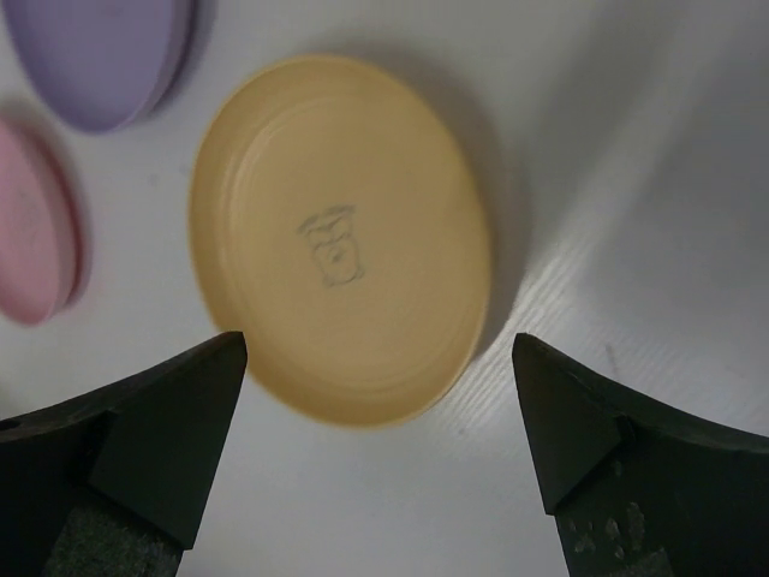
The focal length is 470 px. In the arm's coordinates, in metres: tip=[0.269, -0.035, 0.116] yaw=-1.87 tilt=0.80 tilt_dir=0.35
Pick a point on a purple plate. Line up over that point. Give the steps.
Purple plate: at (100, 59)
Going straight down, the gripper lands at: (487, 283)
Error right in the picture ≈ -0.295 m
Error up in the picture ≈ 0.128 m
Picture right, in the arm's axes = (cos(yaw), sin(yaw)) = (cos(-1.87), sin(-1.87)) = (-0.295, -0.956)
Picture up, in the arm's axes = (-sin(yaw), cos(yaw)) = (0.956, -0.295)
Move = error right × picture right + error up × picture up = -0.295 × (-0.295, -0.956) + 0.128 × (0.956, -0.295) = (0.209, 0.244) m
Target = tip + move = (0.269, -0.035) + (0.209, 0.244) = (0.478, 0.209) m
Distance to move = √(0.209² + 0.244²) = 0.321 m
Lined up before the move (within 0.02 m)? 0.321 ≥ 0.02, so no
